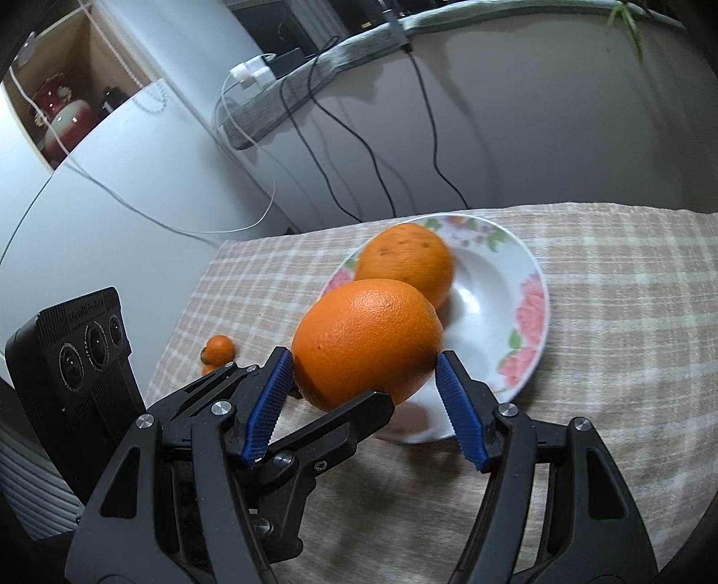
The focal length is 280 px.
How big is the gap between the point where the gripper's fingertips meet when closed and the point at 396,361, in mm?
26

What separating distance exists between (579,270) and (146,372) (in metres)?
0.637

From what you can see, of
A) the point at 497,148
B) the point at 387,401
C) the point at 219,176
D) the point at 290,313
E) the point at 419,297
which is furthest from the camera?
the point at 219,176

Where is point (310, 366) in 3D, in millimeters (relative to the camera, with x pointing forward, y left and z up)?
(112, 22, -35)

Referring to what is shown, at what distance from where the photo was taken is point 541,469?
110mm

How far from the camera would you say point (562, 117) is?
0.250 meters

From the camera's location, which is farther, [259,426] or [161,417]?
[161,417]

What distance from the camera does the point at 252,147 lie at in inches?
19.66

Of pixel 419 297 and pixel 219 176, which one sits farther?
pixel 219 176

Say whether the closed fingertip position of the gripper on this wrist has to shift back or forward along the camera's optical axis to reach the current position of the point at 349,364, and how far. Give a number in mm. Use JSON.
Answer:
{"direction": "back", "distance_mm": 23}

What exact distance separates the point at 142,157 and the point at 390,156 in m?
0.475

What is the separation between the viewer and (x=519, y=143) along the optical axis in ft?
1.044

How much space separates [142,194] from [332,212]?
41.5 centimetres

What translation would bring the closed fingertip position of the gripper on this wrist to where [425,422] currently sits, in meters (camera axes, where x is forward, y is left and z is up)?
(0.013, -0.036, -0.043)

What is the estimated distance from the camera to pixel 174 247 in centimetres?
44.7

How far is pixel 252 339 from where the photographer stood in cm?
30.4

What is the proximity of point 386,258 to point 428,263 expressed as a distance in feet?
0.091

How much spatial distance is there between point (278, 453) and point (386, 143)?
448mm

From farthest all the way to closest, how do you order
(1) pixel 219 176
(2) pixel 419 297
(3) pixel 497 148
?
(1) pixel 219 176, (3) pixel 497 148, (2) pixel 419 297

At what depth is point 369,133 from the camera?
0.406 meters

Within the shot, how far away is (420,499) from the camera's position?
0.133 meters

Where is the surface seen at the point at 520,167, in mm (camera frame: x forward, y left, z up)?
(351, -248, 182)

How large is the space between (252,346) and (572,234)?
0.347 metres

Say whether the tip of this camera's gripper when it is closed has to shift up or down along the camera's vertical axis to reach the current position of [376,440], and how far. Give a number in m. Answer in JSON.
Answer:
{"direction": "down", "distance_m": 0.074}

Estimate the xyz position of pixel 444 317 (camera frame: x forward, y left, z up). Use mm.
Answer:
(200, -62, -25)

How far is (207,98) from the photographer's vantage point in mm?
446
